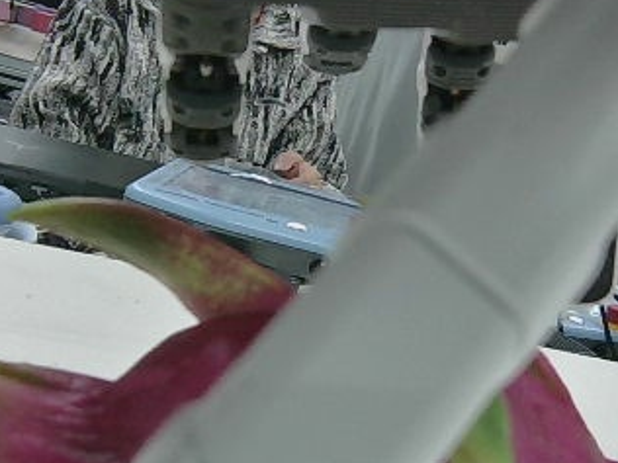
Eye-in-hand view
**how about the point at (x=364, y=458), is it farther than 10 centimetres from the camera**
no

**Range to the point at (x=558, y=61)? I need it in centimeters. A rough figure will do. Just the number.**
7

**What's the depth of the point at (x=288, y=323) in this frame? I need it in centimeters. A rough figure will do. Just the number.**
7

